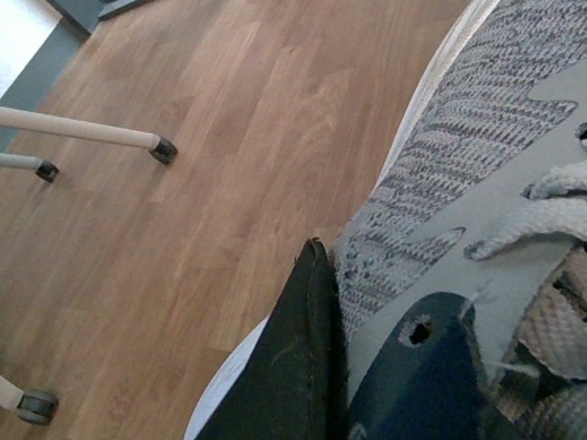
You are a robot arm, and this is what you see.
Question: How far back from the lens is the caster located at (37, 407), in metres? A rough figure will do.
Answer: 0.82 metres, roughly.

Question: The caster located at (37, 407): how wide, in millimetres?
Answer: Roughly 57 millimetres.

